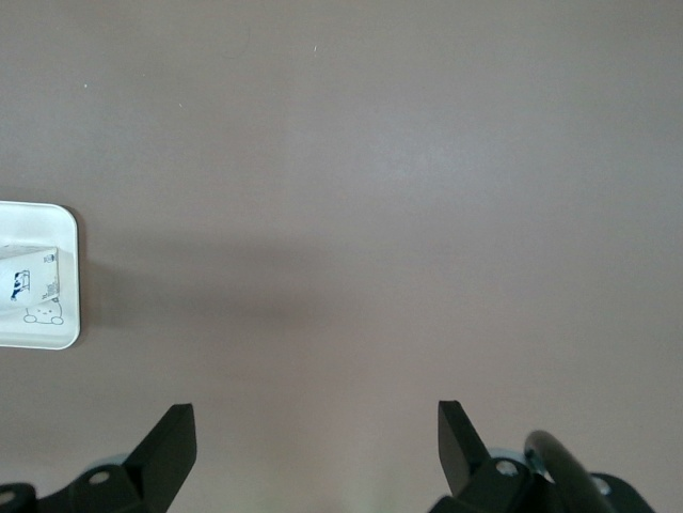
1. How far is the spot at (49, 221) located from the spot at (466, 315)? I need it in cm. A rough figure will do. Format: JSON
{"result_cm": 63}
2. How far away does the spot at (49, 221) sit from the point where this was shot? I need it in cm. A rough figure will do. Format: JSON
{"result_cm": 60}
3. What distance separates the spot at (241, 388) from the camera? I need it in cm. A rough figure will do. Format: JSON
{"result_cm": 65}
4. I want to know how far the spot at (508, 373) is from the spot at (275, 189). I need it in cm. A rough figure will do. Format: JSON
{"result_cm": 45}
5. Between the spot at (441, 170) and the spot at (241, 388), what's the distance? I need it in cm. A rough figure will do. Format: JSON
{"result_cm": 45}
